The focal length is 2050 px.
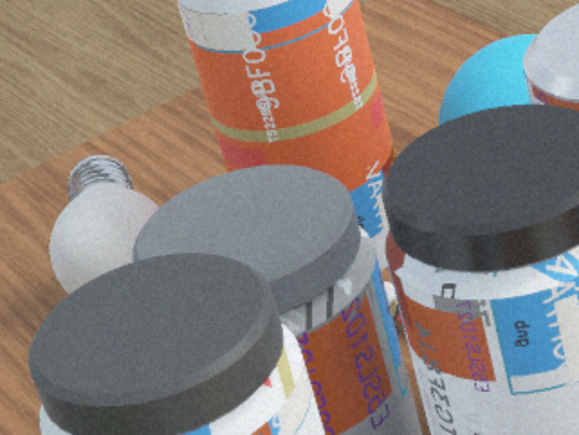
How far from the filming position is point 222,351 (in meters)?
0.48

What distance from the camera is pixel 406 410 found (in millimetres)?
625

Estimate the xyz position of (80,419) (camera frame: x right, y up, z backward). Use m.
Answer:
(-0.049, -0.047, -0.479)

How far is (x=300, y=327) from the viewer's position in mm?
583

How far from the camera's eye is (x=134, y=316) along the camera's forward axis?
498mm

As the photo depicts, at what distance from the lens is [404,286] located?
545mm

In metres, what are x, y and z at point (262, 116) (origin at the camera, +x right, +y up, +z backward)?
(-0.010, 0.036, -0.728)

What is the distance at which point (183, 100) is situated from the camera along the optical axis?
0.92 meters

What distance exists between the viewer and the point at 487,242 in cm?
52.1

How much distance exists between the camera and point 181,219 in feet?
2.01

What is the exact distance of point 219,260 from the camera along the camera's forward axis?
20.11 inches
